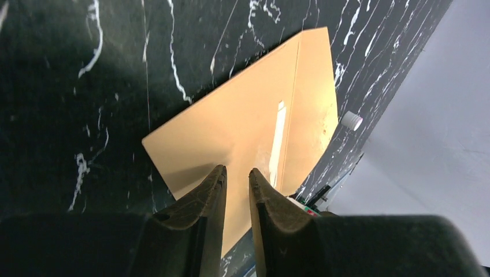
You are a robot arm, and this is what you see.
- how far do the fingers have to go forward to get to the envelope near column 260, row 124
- 1.4 inches.
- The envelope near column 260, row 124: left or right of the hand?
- Right.
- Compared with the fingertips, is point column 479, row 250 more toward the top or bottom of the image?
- Bottom.
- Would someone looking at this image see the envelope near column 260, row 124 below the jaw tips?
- No.
